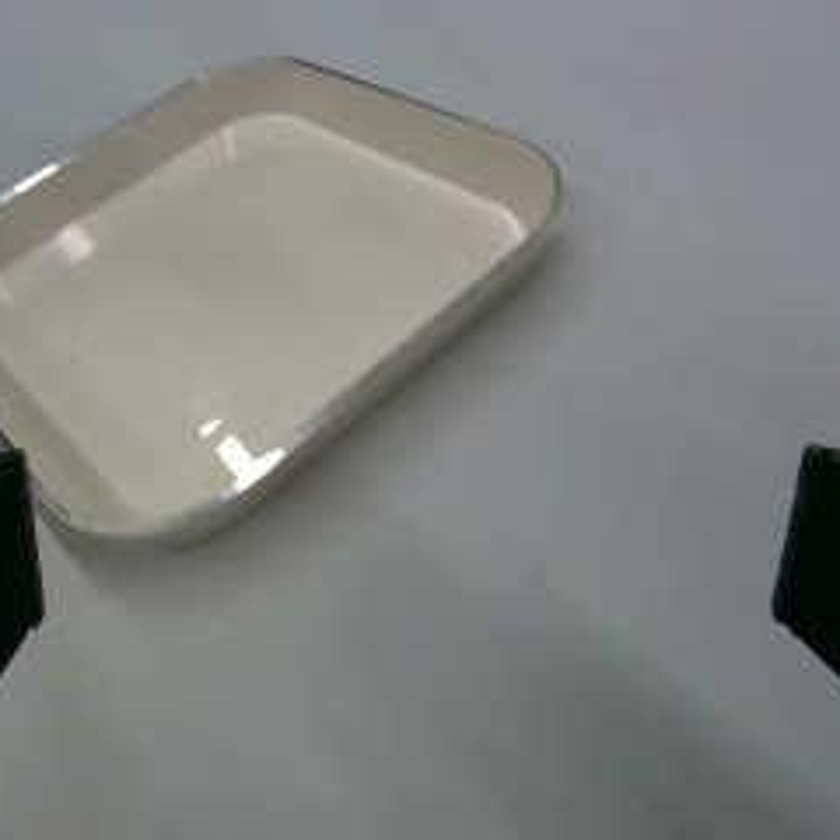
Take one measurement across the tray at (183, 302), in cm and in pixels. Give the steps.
Physical span ≈ 15.1 cm
Edge pixels: (3, 440), (436, 112)
Apparent span = √((436 - 3)² + (440 - 112)²) = 543 px
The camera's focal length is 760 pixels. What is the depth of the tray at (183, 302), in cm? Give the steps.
Depth = focal length · physical span / apparent span = 760 · 15.1 / 543 = 21.1 cm
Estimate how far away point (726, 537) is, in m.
0.143
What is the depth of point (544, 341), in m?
0.183
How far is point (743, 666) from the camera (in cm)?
12.9
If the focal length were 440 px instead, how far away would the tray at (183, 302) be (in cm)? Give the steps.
Depth = focal length · physical span / apparent span = 440 · 15.1 / 543 = 12.2 cm
